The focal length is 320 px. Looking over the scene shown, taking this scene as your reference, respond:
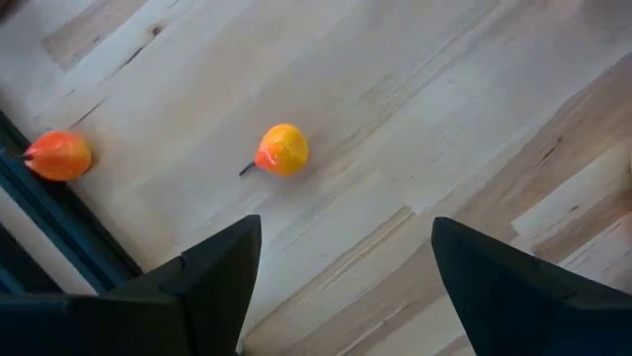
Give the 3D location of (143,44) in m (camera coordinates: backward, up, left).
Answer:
(-0.208, 0.089, 0.114)

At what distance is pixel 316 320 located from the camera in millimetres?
226

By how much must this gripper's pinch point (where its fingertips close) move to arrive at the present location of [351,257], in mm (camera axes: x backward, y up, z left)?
(-112, -34, -13)

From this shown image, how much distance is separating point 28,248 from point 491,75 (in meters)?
0.337

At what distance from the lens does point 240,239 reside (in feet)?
0.284

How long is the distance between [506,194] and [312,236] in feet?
0.443

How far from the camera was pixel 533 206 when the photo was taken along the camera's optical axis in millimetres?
217

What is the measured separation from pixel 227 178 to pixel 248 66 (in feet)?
0.246

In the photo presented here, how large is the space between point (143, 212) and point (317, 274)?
128 mm

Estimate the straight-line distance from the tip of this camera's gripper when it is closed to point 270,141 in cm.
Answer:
9.8

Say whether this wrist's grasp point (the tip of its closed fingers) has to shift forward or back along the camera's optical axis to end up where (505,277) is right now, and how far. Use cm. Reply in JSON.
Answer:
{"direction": "back", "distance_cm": 3.9}

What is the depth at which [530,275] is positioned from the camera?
6.6cm

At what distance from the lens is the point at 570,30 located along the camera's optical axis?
205 millimetres

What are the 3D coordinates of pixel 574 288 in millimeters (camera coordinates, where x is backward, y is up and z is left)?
(-61, -21, -49)

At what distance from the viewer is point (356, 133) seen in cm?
21.3

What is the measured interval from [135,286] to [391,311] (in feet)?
0.651

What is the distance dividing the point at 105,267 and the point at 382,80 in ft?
0.718

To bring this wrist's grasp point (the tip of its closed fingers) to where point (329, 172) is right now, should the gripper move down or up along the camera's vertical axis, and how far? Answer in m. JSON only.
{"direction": "up", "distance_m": 0.025}

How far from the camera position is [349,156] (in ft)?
0.704

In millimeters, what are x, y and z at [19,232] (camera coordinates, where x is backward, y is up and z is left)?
(-220, -36, 208)

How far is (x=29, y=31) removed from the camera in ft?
0.680

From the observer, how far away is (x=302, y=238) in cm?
22.0
